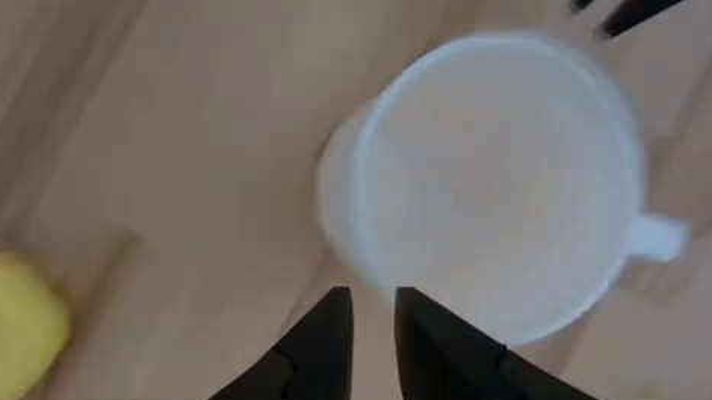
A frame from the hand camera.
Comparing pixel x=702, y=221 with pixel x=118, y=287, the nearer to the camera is pixel x=118, y=287.
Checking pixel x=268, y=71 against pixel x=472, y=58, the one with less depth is pixel x=472, y=58.
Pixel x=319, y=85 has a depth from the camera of 21.5 centimetres.
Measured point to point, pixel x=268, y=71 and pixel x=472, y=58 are 10.0 centimetres apart.
